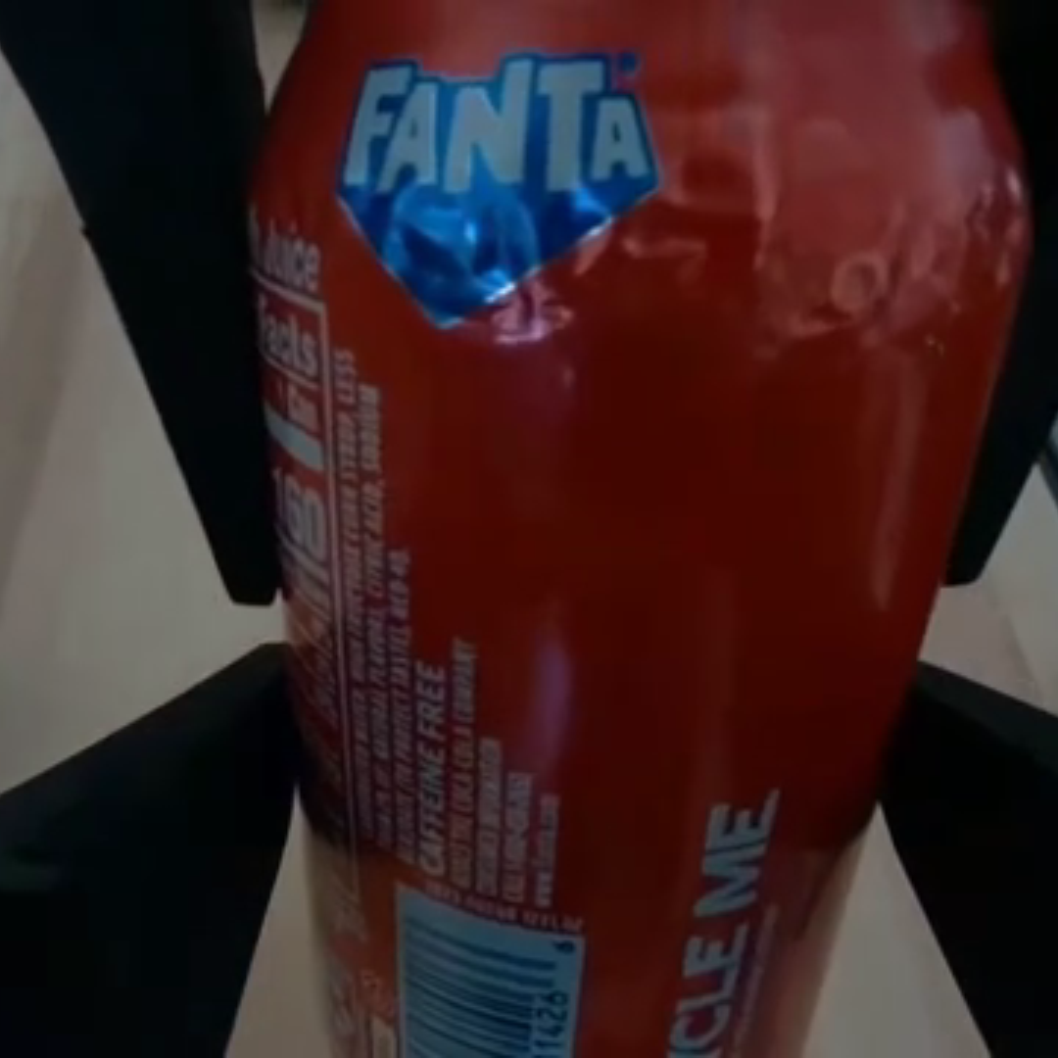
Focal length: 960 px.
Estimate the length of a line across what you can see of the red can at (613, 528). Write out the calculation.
Real span ≈ 5.6 cm
Endpoints: (280, 528), (953, 528)
Apparent span = 953 - 280 = 673 px
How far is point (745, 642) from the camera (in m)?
0.073
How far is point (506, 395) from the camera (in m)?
0.065
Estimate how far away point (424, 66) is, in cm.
6.2
